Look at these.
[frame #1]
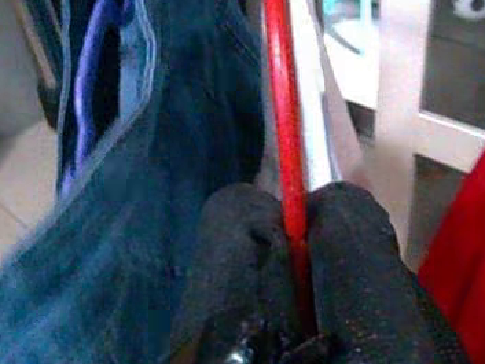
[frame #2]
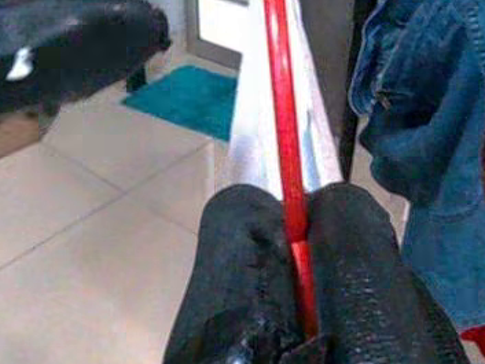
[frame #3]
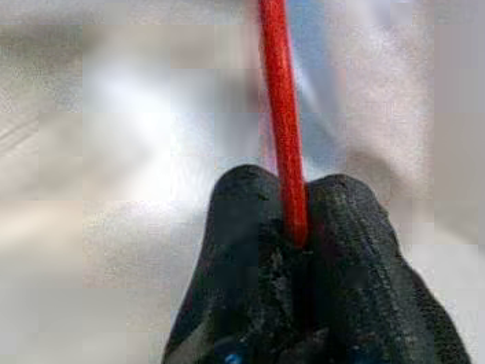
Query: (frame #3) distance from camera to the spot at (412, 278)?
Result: about 6.7 cm
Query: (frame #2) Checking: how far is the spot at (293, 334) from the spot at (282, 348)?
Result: about 0.3 cm
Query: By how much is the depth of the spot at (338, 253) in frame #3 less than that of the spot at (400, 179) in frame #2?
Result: 55.2 cm
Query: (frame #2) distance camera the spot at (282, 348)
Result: about 6.3 cm
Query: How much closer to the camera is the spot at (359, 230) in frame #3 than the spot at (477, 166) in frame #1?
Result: 19.2 cm
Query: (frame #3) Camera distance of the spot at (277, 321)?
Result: about 6.2 cm
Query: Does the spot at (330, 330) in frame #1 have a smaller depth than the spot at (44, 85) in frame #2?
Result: yes
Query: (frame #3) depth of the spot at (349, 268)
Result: about 6.6 cm
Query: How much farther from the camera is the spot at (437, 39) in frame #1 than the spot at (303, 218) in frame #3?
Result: 55.3 cm
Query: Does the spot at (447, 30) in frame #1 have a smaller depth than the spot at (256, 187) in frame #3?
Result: no
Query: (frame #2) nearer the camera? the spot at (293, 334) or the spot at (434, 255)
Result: the spot at (293, 334)
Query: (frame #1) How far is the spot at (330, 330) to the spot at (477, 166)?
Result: about 22.7 cm
